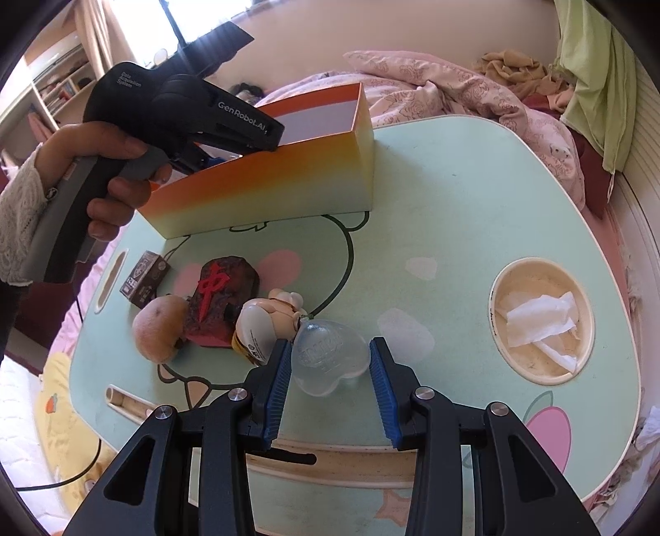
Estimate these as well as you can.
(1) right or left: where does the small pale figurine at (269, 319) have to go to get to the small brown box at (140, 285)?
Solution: left
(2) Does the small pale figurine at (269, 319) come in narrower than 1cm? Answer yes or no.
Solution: no
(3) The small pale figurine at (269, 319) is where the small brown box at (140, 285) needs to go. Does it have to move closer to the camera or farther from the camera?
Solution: closer
